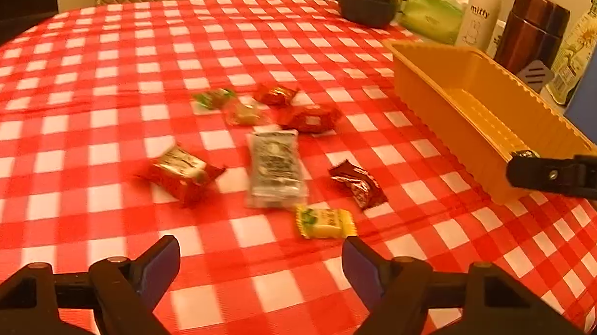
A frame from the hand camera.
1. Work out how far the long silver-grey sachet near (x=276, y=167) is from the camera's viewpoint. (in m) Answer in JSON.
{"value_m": 0.296}
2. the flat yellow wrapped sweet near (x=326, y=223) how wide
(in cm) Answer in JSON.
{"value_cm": 2.4}
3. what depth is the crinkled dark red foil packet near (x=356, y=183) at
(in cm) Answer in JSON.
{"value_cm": 30.3}
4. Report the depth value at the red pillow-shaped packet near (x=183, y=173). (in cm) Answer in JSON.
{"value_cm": 26.8}
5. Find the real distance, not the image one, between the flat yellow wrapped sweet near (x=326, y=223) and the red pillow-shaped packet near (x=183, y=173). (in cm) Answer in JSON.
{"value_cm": 11.4}
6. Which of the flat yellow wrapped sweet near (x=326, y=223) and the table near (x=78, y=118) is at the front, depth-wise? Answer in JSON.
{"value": "flat yellow wrapped sweet"}
